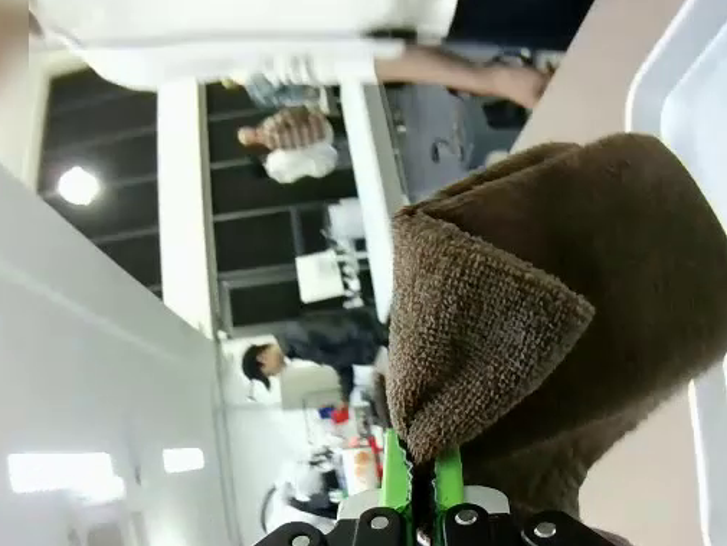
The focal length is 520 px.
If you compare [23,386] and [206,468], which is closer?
[23,386]

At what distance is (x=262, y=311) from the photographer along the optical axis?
5.723 meters

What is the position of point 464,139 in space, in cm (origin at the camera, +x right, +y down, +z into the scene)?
(43.5, -57.3, 217.9)

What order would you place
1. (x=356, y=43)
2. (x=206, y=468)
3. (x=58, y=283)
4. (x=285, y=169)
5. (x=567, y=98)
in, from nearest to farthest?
(x=567, y=98) → (x=356, y=43) → (x=58, y=283) → (x=206, y=468) → (x=285, y=169)

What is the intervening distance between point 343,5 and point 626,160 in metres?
0.455

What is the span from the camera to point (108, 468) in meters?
2.831

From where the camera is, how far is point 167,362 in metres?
4.334

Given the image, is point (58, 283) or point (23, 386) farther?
point (58, 283)

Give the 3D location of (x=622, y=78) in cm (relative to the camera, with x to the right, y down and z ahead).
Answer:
(21.6, -16.2, 38.0)

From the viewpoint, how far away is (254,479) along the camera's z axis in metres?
4.926

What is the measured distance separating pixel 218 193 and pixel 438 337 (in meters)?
6.082

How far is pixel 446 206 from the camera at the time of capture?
0.440 feet

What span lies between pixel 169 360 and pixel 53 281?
6.209 ft

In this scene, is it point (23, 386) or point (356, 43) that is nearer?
point (356, 43)

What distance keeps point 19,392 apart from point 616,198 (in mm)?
2670

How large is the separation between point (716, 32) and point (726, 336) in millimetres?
244

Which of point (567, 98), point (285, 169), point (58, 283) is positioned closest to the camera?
point (567, 98)

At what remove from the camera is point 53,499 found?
215.8cm

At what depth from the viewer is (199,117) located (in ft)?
18.919

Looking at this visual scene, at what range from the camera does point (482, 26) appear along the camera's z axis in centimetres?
56.2

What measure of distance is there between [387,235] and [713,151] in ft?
5.105

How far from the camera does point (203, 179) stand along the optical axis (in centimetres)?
571.3

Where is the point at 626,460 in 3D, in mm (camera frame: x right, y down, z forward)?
(255, 172, 437)
